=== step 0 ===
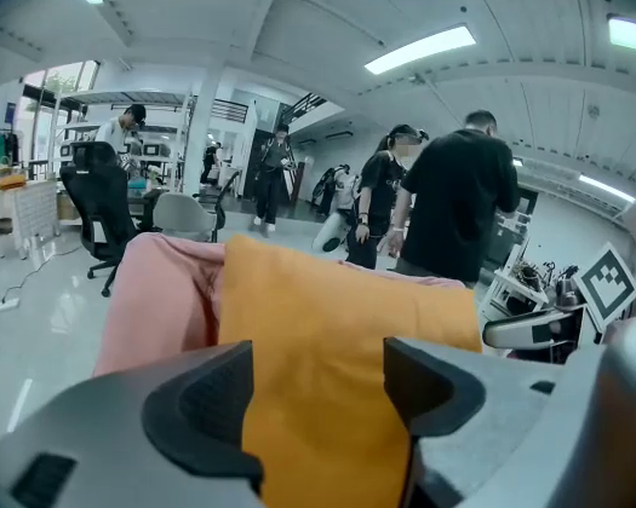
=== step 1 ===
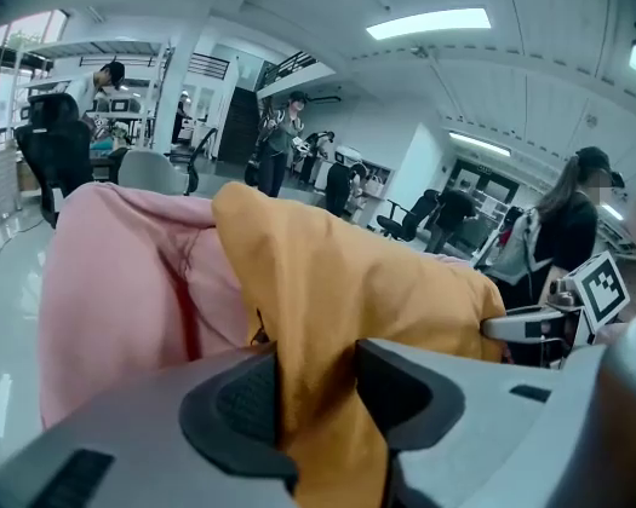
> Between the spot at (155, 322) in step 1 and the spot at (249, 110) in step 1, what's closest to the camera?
The spot at (155, 322) in step 1, it seems.
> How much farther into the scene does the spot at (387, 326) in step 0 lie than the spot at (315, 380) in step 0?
Just about 2.8 centimeters.
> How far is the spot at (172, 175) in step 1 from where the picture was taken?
It's roughly 89.8 centimeters from the lens.
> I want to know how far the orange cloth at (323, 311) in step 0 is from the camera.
17.1 centimeters.
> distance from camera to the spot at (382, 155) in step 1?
It's about 331.6 centimeters away.
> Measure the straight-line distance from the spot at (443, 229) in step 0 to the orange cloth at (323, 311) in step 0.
My estimate is 73.1 centimeters.
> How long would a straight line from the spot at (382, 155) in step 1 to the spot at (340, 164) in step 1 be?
Around 115.7 centimeters.
